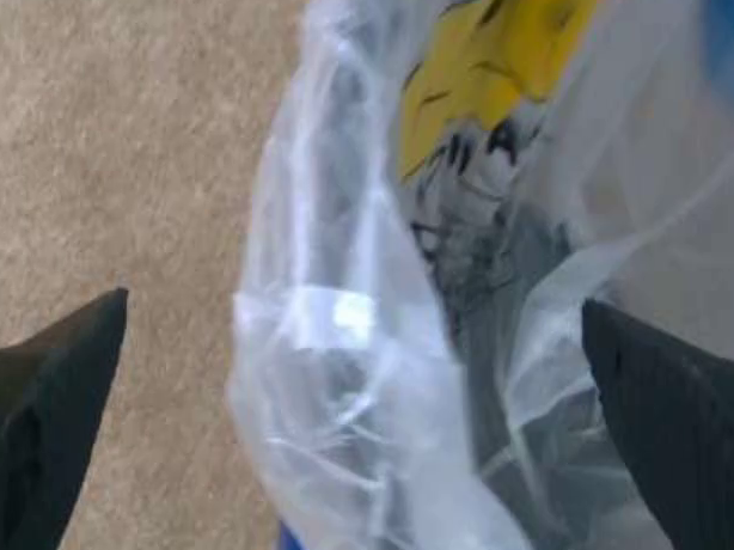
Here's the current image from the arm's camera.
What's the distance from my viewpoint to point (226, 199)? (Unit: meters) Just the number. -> 0.371
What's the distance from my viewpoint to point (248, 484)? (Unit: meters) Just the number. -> 0.339
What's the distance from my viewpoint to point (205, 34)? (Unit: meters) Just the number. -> 0.391
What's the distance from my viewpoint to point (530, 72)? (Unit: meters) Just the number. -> 0.249
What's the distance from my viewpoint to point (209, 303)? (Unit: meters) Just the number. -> 0.357
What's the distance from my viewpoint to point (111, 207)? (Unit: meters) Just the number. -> 0.360
